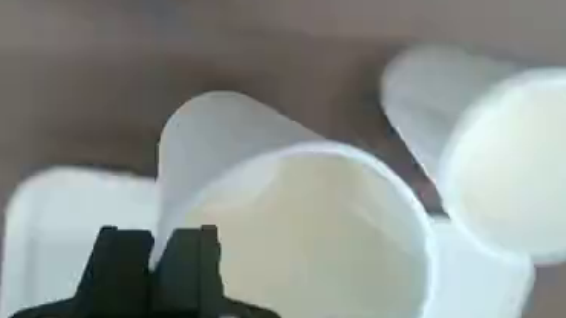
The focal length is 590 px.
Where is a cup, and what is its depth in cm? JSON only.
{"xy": [533, 153], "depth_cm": 27.2}
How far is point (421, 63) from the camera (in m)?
0.291
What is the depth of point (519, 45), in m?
0.322
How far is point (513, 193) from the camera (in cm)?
26.7
